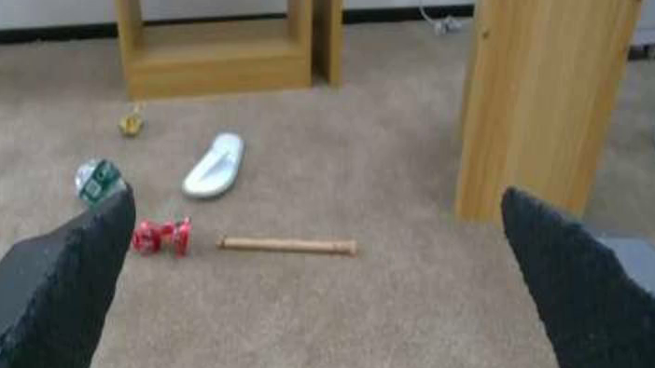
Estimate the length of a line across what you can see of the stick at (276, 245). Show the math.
True span ≈ 26.4 cm
Edges: (217, 243), (356, 248)
Apparent span = √((356 - 217)² + (248 - 243)²) = 139 px
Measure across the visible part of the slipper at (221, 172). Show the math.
True span ≈ 8.9 cm
Edges: (203, 158), (233, 181)
Apparent span = √((233 - 203)² + (181 - 158)²) = 38 px
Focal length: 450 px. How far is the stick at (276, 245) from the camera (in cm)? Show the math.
Distance from the camera = focal length · true span / apparent span = 450 · 26.4 / 139 = 85.5 cm
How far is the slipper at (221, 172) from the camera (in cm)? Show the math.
Distance from the camera = focal length · true span / apparent span = 450 · 8.9 / 38 = 105.4 cm
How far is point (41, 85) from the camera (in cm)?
152.9
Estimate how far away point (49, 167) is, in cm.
110.6
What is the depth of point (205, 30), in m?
1.638
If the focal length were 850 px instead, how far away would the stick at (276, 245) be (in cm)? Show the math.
Distance from the camera = focal length · true span / apparent span = 850 · 26.4 / 139 = 161.4 cm
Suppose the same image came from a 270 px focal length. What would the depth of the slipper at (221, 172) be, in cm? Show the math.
Distance from the camera = focal length · true span / apparent span = 270 · 8.9 / 38 = 63.2 cm
